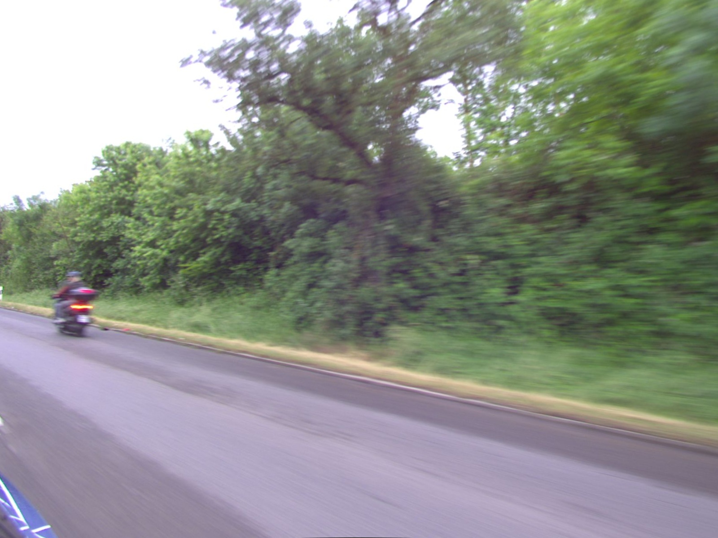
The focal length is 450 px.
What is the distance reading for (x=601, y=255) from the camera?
872 cm

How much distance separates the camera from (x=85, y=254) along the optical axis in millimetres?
24896

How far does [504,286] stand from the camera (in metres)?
9.62

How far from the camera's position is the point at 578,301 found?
8.45m

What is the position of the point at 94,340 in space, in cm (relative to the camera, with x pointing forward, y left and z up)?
(1149, 678, -180)

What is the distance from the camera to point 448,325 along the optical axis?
977 cm

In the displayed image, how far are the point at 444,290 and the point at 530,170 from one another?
173 inches

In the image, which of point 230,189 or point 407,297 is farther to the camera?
point 230,189

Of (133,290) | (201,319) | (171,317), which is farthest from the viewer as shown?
(133,290)

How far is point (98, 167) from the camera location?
25.6 metres

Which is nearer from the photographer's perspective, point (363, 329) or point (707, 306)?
point (707, 306)

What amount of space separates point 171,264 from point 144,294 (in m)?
4.05

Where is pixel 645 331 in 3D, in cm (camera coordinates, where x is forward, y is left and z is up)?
(757, -484, -102)

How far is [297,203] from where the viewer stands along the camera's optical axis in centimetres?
1594

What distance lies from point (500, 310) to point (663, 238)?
3.21 m

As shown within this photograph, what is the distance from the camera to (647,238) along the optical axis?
8219 millimetres

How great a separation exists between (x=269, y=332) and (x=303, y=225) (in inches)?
142

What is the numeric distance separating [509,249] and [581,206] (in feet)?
7.65

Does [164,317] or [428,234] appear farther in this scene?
[164,317]

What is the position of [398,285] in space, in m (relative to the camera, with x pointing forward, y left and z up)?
(9.83, -0.86, -0.36)

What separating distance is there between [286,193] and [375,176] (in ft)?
17.4

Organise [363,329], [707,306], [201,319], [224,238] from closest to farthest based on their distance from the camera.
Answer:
[707,306]
[363,329]
[201,319]
[224,238]

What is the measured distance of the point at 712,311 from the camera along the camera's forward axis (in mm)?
7131
